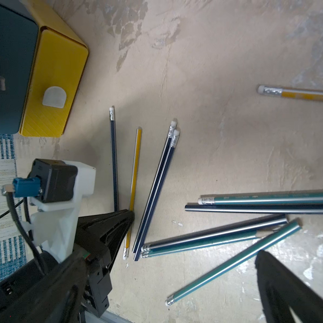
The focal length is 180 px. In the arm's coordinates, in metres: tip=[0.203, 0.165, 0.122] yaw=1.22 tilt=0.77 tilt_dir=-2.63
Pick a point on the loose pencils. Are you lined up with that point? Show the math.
Loose pencils: at (233, 263)
Spot straight below the gripper: (235, 215)
Error right in the image: about -0.002 m
Error up in the image: about -0.046 m
Image right, in the arm's axes = (cos(yaw), sin(yaw)) = (cos(1.22), sin(1.22)) = (0.344, 0.939)
Image up, in the arm's axes = (-sin(yaw), cos(yaw)) = (-0.939, 0.344)
Move = error right * image right + error up * image up = -0.002 * (0.344, 0.939) + (-0.046) * (-0.939, 0.344) = (0.043, -0.018) m
Goal = tip + move = (0.203, 0.165) + (0.043, -0.018) = (0.246, 0.147) m
Length of the move = sqrt(0.043^2 + (-0.018)^2) = 0.047 m
Lined up (within 0.02 m)? 0.047 >= 0.02, so no
